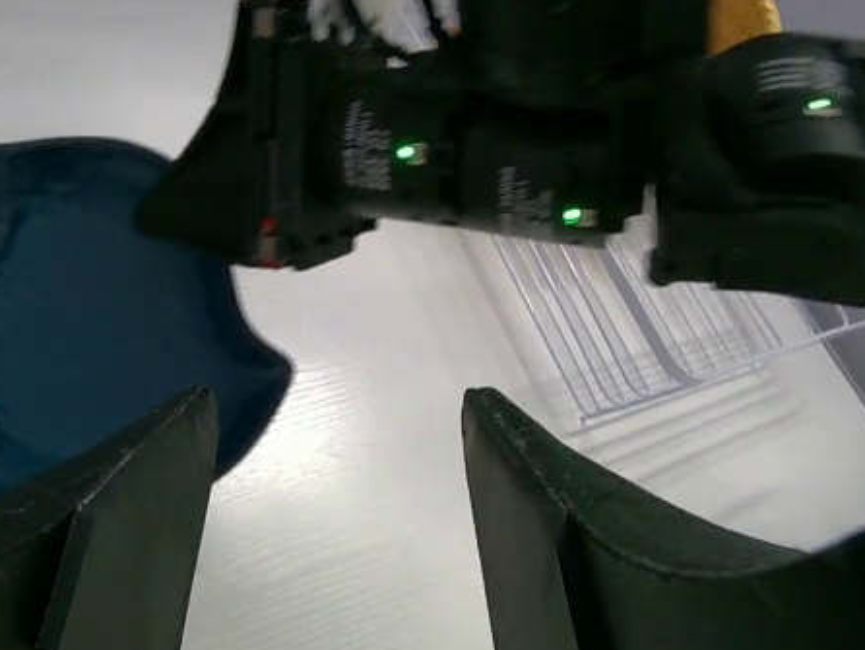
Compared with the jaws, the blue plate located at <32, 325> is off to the left.
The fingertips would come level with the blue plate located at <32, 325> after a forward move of 0.12 meters.
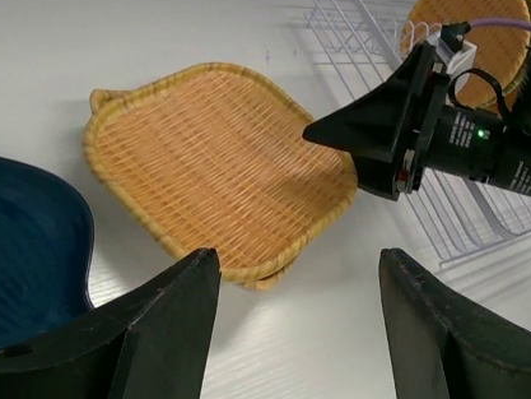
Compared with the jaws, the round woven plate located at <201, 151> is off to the left.
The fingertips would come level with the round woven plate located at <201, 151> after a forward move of 0.21 meters.
